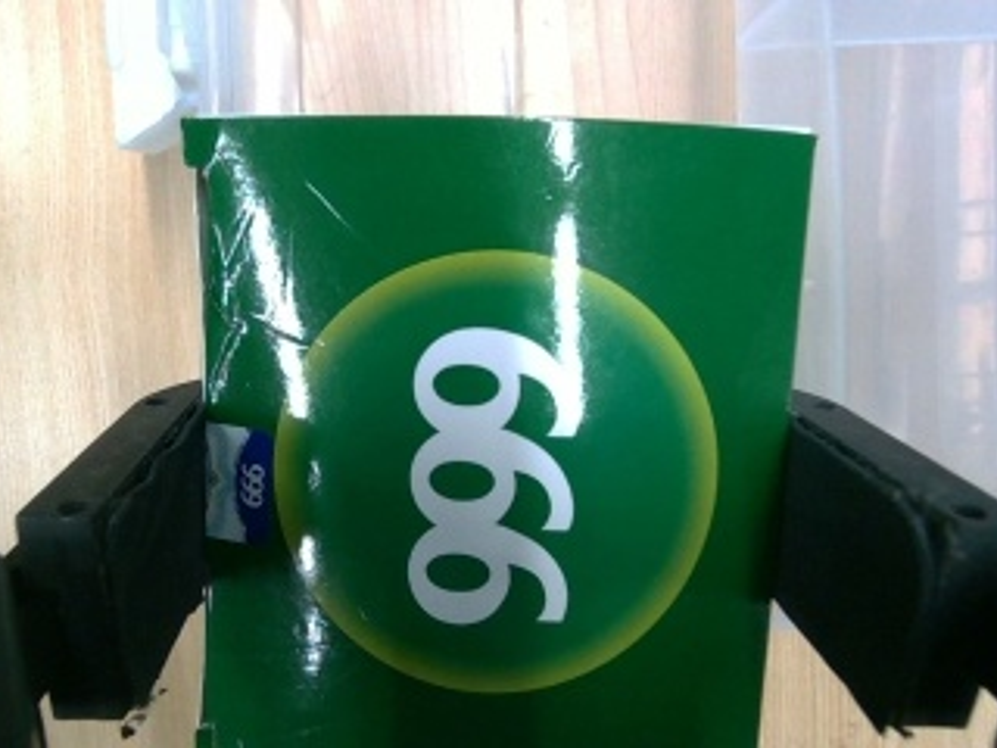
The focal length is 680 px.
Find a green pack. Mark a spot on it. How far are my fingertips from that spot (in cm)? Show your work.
Where the fingertips would meet: at (470, 413), depth ≈ 11.2 cm
Green pack: at (503, 288), depth ≈ 7.9 cm
Ahead = object depth - fingertip depth = 7.9 - 11.2 = -3.3 cm
Right of the fingertips ≈ 0.1 cm
Down from the fingertips ≈ -1.6 cm
Straight-line distance = √(ahead² + right² + down²) = √((-3.3)² + 0.1² + (-1.6)²) = 3.7 cm
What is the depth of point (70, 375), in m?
0.248
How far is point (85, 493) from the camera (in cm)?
6.6
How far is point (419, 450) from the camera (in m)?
0.082
